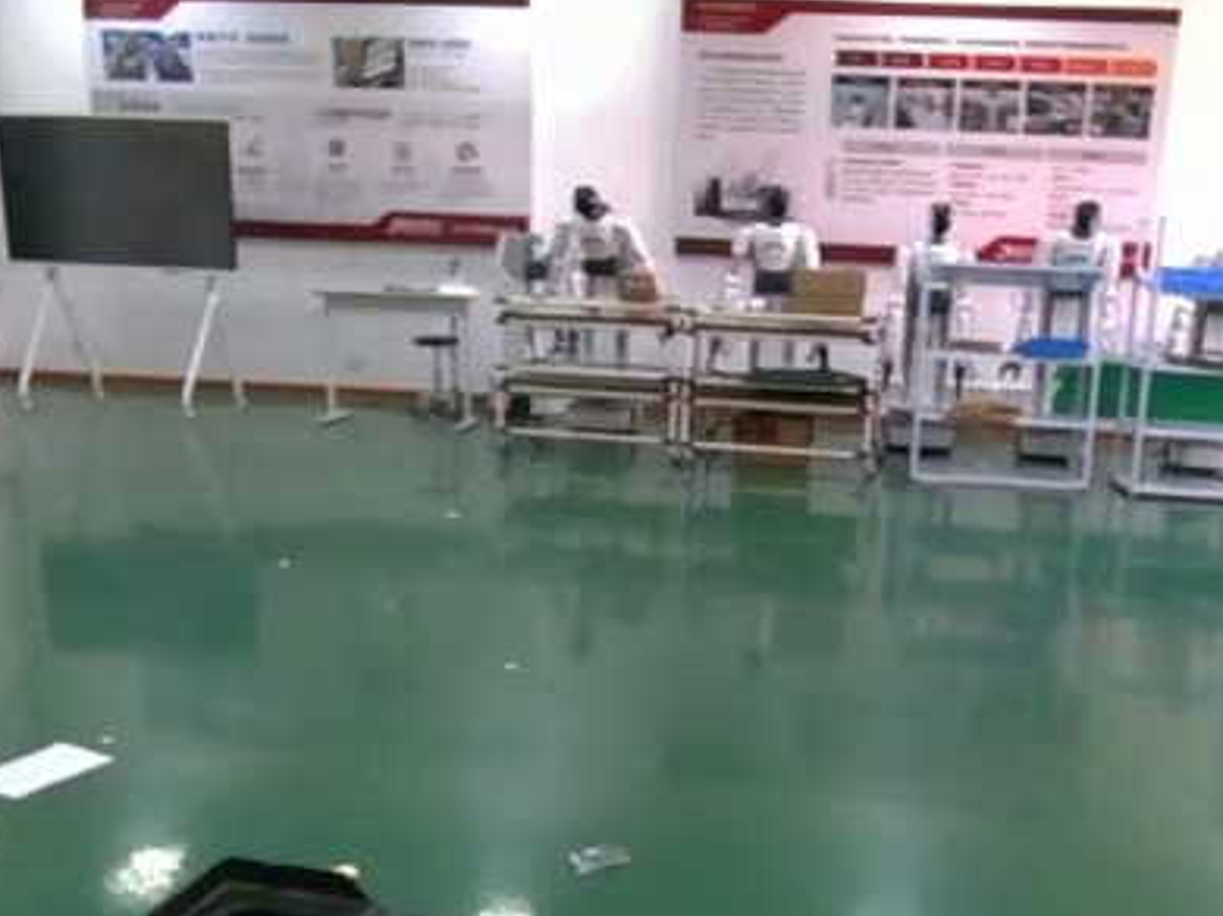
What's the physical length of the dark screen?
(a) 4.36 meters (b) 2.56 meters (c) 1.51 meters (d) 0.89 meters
(c) 1.51 meters
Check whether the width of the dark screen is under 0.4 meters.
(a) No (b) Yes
(a) No
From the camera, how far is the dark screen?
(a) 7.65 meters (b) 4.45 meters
(a) 7.65 meters
